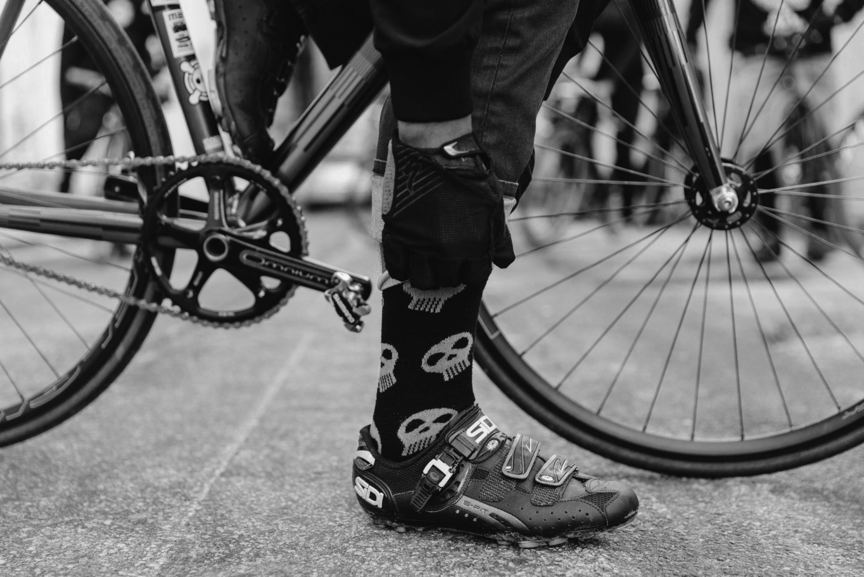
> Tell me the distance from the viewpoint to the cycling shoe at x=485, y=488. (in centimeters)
Roughly 121.9 cm.
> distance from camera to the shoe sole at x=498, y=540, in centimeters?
Close to 123.0 cm.
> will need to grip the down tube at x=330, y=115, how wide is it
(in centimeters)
Maybe 4.7 cm.
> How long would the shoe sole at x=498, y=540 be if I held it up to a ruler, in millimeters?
265 mm end to end.
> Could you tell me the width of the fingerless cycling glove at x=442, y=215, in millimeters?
Something like 112 mm.
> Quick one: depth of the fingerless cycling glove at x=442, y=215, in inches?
43.2 in or so.
